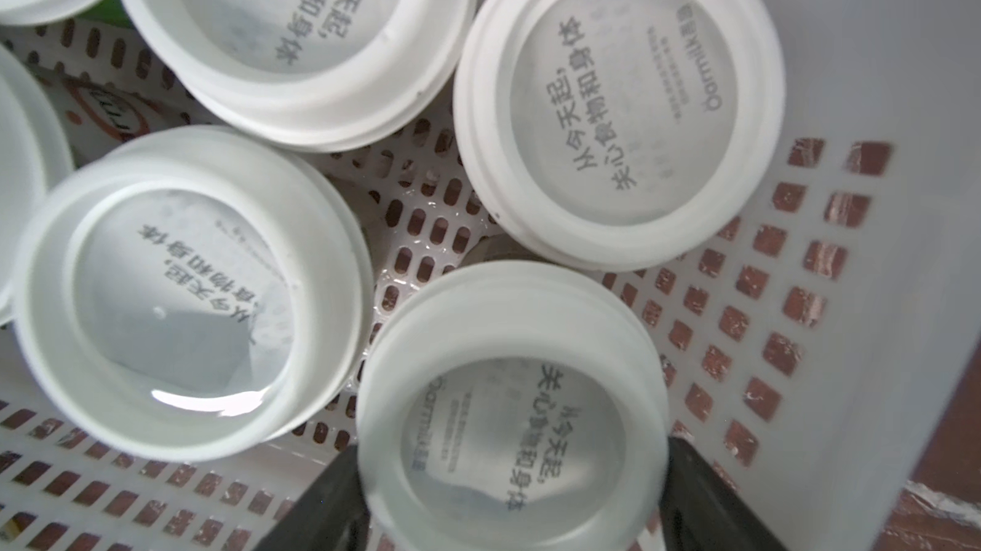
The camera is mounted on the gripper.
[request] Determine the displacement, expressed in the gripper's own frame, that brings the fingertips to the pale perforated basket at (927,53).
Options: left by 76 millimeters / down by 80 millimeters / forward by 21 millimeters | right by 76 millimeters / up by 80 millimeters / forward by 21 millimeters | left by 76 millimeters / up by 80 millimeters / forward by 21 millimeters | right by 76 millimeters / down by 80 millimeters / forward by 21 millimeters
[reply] right by 76 millimeters / up by 80 millimeters / forward by 21 millimeters
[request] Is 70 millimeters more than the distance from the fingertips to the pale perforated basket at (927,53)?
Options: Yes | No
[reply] No
